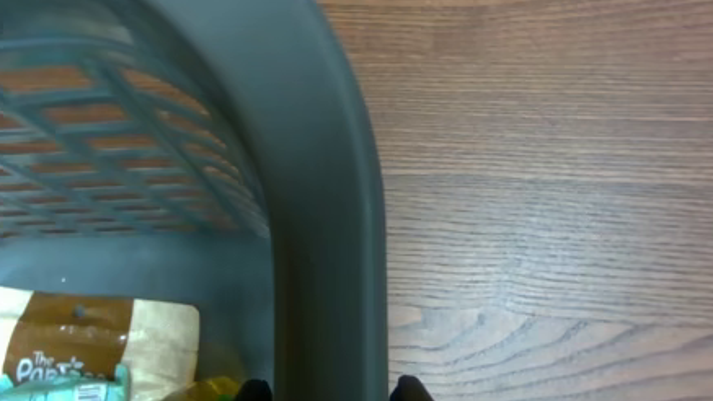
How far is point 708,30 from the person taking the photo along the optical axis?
0.370m

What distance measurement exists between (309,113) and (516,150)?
0.305 meters

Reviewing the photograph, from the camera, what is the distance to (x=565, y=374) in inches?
13.27

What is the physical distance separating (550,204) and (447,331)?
107 millimetres

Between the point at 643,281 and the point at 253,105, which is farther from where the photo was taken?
the point at 643,281

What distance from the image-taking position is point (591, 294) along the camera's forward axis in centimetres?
34.5

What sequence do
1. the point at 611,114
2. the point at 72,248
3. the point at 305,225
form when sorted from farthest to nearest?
1. the point at 611,114
2. the point at 72,248
3. the point at 305,225

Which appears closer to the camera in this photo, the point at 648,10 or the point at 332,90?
the point at 332,90

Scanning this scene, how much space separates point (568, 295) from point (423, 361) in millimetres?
101

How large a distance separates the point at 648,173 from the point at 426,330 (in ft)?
0.576

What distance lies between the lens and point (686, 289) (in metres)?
0.343

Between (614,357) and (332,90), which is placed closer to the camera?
(332,90)

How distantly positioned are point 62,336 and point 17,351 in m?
0.028

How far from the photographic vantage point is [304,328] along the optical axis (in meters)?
0.075

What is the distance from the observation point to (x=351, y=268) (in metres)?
0.075

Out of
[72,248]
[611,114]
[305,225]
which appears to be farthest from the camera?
[611,114]

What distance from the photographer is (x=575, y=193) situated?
0.356 meters

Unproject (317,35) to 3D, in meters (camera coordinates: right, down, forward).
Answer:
(-0.006, -0.025, 0.080)

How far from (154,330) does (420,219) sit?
18.4 cm

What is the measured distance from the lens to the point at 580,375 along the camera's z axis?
337 mm

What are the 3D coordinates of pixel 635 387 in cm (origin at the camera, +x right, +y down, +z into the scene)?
(17.1, 11.6, 33.4)

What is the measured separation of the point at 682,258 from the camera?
0.346 meters

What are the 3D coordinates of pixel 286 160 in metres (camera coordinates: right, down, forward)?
(-0.010, -0.006, 0.077)
